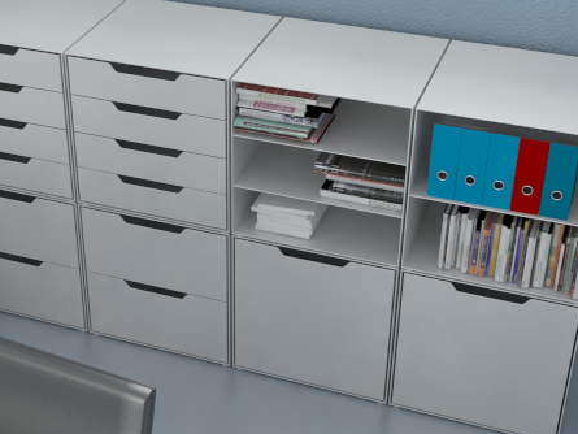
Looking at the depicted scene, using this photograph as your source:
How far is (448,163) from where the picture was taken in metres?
3.47

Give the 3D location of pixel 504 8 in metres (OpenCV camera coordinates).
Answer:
(0.69, -0.67, 3.74)

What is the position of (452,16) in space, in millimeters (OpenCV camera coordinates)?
(531, -654, 3810)

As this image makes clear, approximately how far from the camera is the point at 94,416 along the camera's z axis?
2.66 meters

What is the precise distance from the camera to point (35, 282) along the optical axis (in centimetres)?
425

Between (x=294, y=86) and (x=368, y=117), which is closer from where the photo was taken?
(x=294, y=86)

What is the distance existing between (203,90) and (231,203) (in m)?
0.41

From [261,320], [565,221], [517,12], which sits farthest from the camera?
[261,320]

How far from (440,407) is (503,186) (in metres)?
0.89

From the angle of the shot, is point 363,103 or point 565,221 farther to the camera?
point 363,103

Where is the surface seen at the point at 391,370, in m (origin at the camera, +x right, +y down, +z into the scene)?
(0.34, 0.52, 3.93)

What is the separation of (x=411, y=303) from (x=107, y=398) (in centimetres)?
140

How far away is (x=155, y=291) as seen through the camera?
449 cm

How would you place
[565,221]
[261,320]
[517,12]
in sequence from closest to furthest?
[565,221] → [517,12] → [261,320]

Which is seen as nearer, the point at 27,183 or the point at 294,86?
the point at 294,86

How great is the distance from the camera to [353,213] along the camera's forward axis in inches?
156

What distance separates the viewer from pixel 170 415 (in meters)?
3.93

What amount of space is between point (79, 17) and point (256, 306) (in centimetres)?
116

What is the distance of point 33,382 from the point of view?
2.70 meters

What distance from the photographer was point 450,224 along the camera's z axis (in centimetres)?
360

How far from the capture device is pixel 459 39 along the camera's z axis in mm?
3844

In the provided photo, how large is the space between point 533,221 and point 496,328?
1.19 feet

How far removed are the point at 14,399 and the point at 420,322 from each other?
1513 mm
